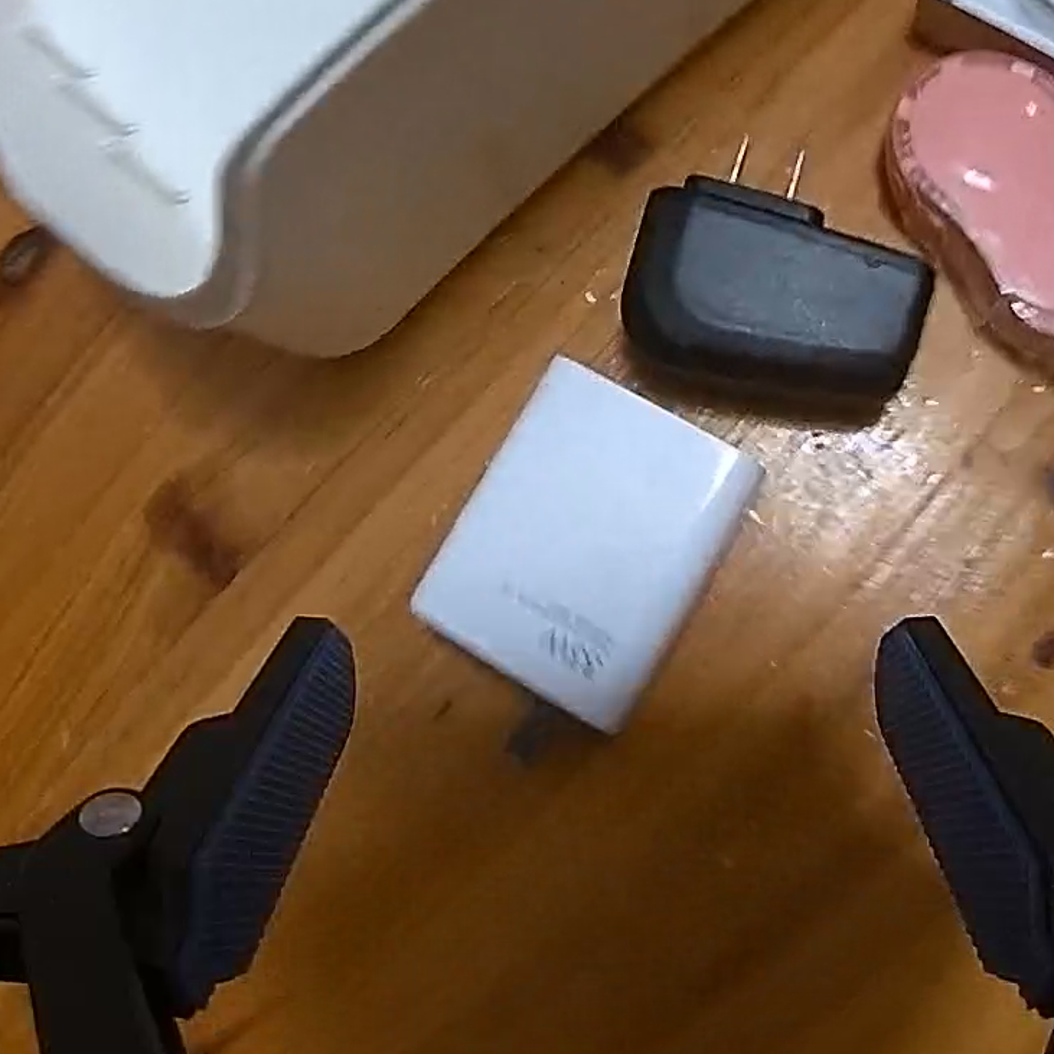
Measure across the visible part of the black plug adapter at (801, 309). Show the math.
Real span ≈ 5.7 cm
Opposite edges: (623, 272), (922, 335)
Apparent span = √((922 − 623)² + (335 − 272)²) = 306 px
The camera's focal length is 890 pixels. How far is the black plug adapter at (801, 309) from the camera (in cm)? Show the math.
Distance from the camera = focal length × real span / apparent span = 890 × 5.7 / 306 = 16.6 cm
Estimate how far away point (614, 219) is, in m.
0.193
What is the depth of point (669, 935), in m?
0.155
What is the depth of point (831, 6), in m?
0.200
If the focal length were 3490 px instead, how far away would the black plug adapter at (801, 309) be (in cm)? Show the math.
Distance from the camera = focal length × real span / apparent span = 3490 × 5.7 / 306 = 65.0 cm
